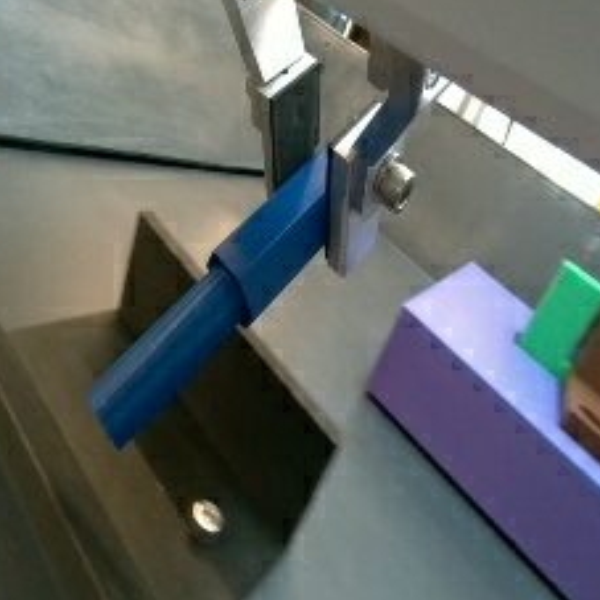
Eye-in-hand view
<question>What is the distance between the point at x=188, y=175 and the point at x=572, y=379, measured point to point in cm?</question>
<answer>33.3 cm</answer>
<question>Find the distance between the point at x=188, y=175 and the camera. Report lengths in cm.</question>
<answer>38.7 cm</answer>
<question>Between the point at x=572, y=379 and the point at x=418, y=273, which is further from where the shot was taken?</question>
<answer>The point at x=418, y=273</answer>
